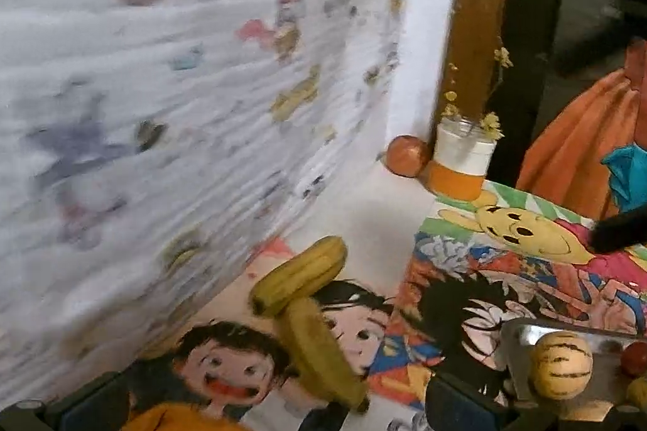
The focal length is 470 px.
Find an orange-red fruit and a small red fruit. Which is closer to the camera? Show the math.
Orange-red fruit: at (408, 156), depth ≈ 64.1 cm
Small red fruit: at (639, 358), depth ≈ 31.4 cm
Compare the depths: 31.4 < 64.1
Answer: small red fruit
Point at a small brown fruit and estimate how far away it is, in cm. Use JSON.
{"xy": [642, 391], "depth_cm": 28.0}
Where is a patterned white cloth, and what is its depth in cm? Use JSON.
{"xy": [85, 80], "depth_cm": 15.9}
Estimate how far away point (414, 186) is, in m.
0.64
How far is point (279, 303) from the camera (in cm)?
34.5
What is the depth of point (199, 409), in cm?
27.0
